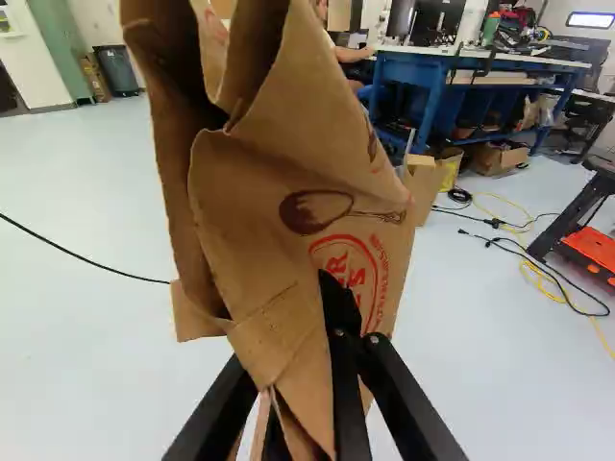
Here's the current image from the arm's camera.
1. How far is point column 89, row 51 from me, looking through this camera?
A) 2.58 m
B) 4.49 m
B
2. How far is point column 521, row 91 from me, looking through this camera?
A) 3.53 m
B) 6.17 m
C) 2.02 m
C
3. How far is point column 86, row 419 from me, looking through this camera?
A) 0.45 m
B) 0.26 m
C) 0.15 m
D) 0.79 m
D
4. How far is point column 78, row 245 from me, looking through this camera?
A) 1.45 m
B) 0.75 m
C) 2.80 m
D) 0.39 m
A
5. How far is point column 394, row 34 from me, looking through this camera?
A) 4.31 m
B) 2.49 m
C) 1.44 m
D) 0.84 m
B
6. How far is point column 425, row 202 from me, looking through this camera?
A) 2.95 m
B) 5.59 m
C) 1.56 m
C
